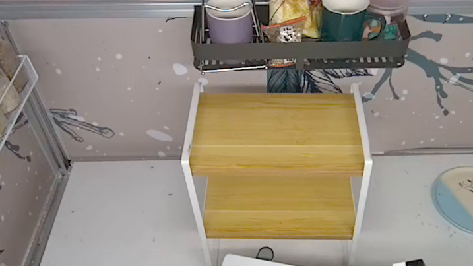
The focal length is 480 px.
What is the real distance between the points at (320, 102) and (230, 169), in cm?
23.0
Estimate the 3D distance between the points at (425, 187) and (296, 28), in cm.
53.1
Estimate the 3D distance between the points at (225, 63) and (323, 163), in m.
0.30
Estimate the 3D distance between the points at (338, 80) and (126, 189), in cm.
58.4
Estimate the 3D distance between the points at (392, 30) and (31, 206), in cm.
93.2
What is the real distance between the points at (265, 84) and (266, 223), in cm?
40.1
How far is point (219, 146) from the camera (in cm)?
79.2
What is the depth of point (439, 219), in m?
1.11
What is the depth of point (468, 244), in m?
1.07
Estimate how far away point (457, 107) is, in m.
1.21
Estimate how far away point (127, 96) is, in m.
1.14
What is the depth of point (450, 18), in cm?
102.5
